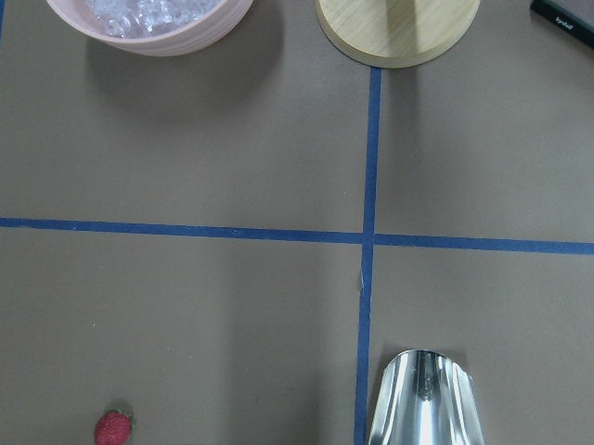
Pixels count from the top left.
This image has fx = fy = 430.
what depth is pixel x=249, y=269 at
about 39.9 cm
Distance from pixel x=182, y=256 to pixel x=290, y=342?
about 13.0 cm
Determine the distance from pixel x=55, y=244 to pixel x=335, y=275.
about 27.9 cm
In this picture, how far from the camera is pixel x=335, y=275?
about 38.8 cm
